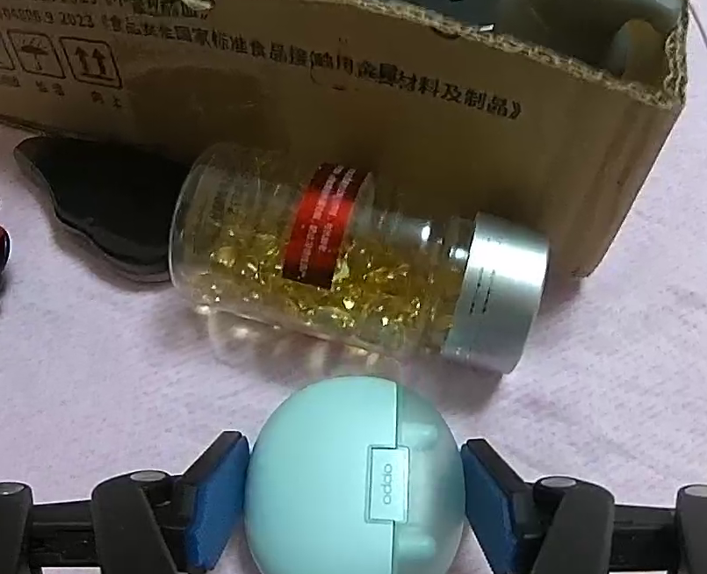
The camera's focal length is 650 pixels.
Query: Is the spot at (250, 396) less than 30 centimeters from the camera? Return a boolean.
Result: True
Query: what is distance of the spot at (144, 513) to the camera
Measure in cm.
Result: 8.5 centimeters from the camera.
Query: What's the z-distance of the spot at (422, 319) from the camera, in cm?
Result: The depth is 15.6 centimeters.
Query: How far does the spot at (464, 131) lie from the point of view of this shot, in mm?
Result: Its depth is about 157 millimeters.
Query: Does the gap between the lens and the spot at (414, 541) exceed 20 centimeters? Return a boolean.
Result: False
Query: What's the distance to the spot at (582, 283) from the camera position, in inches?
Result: About 7.7 inches from the camera.
